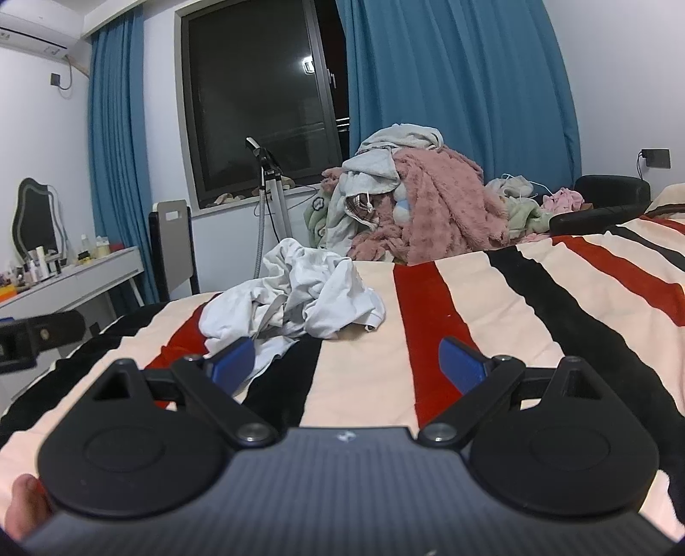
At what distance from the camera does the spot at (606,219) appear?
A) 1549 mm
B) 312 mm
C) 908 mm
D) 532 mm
C)
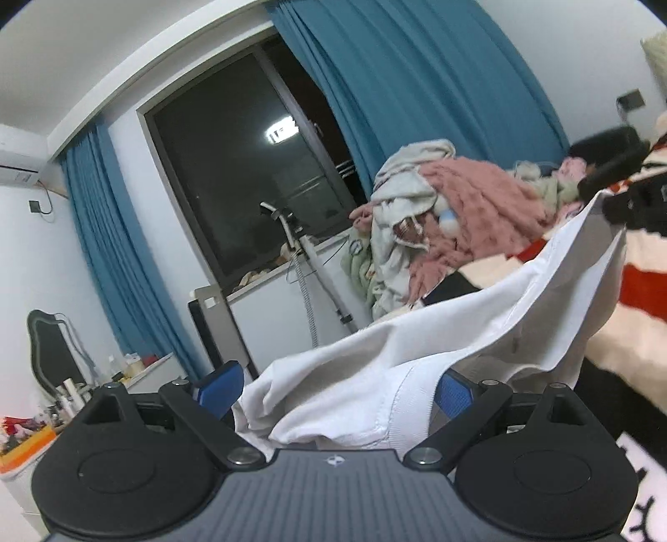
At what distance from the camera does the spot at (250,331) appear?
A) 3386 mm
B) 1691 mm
B)
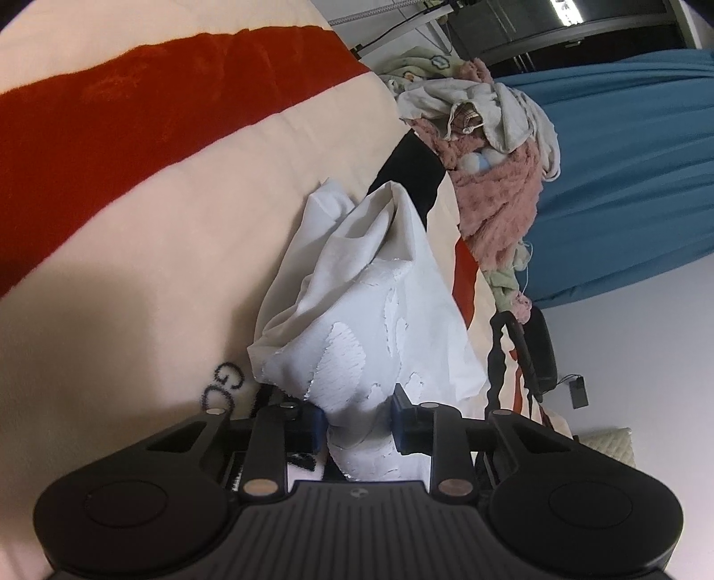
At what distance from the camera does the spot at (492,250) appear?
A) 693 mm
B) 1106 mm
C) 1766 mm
B)
